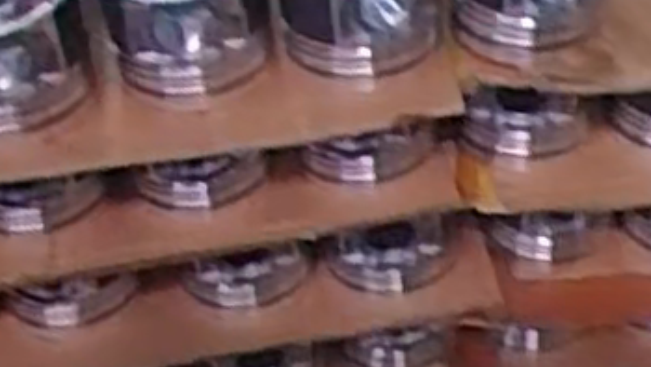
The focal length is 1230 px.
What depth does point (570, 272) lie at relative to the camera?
3.338 ft

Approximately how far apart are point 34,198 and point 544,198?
375 millimetres

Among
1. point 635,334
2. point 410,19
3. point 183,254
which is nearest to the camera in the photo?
point 410,19

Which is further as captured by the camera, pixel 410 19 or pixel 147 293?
pixel 147 293

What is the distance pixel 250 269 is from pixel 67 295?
0.140 m

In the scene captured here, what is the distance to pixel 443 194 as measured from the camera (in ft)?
3.059

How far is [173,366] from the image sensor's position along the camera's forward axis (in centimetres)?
101.9

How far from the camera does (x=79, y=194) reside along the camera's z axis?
0.939m

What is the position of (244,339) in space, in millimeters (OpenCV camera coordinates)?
(-63, 123, 982)

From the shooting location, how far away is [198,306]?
986 millimetres

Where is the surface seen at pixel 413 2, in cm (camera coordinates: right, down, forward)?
(5.9, -12.1, 81.7)

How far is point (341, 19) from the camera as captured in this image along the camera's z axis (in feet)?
2.683

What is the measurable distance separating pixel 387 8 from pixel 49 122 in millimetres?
236

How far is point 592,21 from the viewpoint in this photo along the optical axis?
838 millimetres

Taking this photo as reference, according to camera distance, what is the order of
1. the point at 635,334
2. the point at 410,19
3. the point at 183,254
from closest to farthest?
the point at 410,19, the point at 183,254, the point at 635,334

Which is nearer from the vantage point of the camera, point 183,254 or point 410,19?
point 410,19

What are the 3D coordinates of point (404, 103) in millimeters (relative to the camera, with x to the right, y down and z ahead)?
(54, -55, 837)

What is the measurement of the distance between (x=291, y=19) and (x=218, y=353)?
279mm

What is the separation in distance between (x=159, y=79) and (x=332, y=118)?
119 mm

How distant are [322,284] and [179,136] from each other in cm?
21.9

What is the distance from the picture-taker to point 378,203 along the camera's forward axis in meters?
0.937

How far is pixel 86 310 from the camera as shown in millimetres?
988
